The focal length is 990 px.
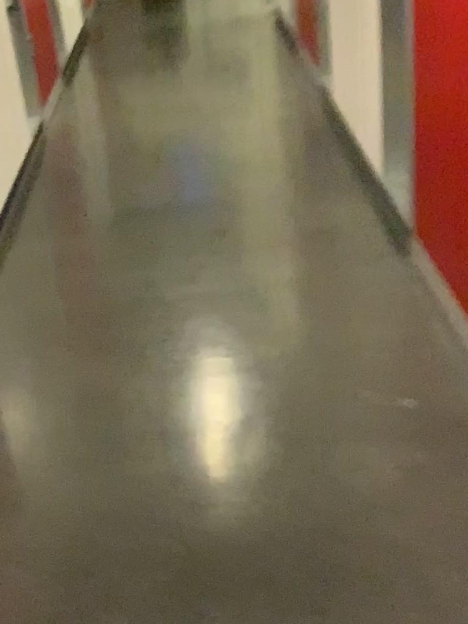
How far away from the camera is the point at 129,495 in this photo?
2.31m

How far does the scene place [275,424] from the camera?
252cm

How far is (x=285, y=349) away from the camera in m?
2.87

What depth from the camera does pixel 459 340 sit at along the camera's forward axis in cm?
281

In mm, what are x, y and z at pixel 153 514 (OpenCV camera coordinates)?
(-183, 459, 2242)

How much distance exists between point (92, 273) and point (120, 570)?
1.59 m

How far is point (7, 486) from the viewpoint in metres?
2.39

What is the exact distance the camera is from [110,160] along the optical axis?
464cm

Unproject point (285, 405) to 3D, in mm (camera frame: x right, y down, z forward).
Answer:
(132, 244, 2595)

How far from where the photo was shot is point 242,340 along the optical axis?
2.94 metres

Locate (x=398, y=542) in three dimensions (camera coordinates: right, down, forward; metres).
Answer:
(0.34, 0.48, 2.08)

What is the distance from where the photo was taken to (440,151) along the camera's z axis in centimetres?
288

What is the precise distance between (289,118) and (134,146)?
0.79m

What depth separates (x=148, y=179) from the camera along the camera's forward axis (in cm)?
434
